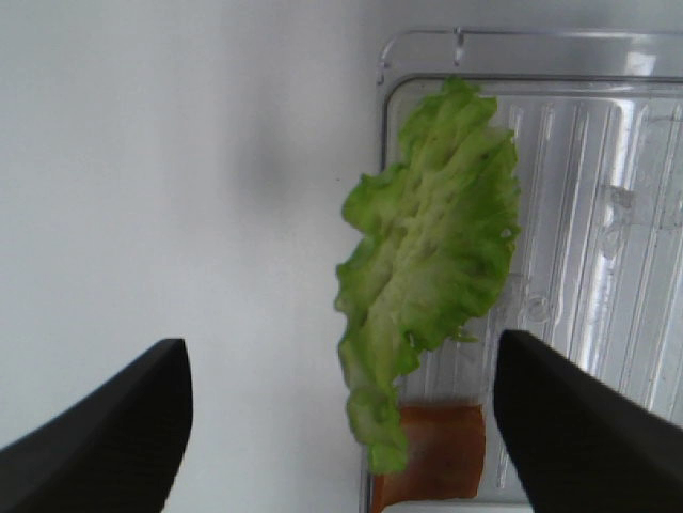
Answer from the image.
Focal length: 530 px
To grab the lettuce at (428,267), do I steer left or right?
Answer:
Right
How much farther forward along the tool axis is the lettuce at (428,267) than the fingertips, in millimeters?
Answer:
67 mm
